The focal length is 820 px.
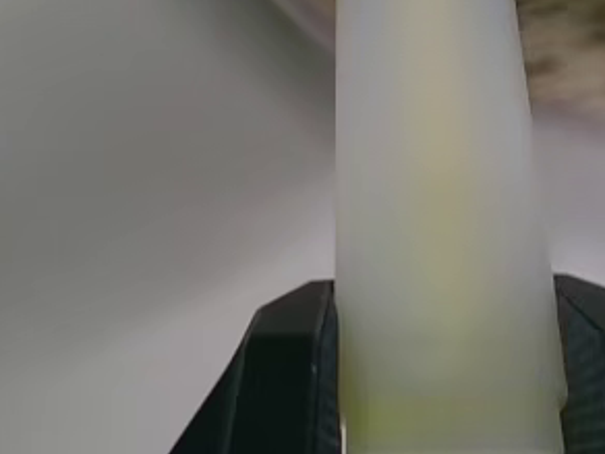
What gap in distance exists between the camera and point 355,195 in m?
0.09

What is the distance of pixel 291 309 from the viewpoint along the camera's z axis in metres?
0.08

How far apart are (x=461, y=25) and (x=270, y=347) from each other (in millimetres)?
49

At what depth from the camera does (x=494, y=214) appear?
9.0 cm

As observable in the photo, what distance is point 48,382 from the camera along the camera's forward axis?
0.478 ft

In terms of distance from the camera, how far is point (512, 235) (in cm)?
8.9

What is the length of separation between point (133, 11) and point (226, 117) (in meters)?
0.03

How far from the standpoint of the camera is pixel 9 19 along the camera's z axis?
0.16m

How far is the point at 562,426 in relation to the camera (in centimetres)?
8.3

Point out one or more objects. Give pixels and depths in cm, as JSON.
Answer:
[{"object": "highlighter", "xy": [434, 148], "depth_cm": 9.3}]

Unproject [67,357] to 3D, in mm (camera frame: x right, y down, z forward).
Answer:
(-41, 23, 147)

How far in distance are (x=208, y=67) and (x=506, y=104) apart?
0.276 ft

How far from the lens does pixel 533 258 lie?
88 mm

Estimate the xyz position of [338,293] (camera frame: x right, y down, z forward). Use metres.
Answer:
(0.004, 0.007, 0.089)
